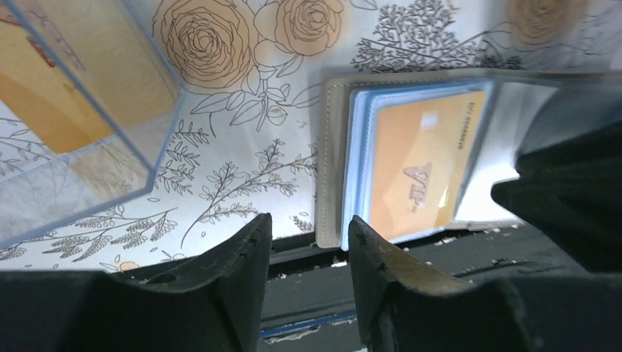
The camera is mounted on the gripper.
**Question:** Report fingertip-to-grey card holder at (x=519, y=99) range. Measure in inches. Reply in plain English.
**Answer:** Distance from the fingertips to the grey card holder: 4.6 in.

